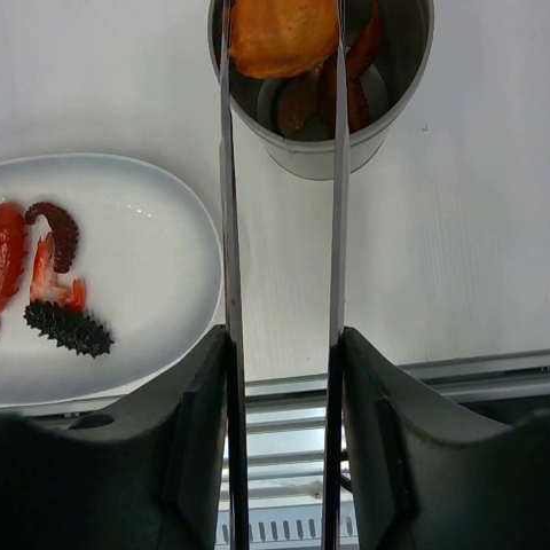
(1) The orange shrimp near (46, 289), the white plate near (150, 266): which is nearer to the fingertips?
Solution: The white plate.
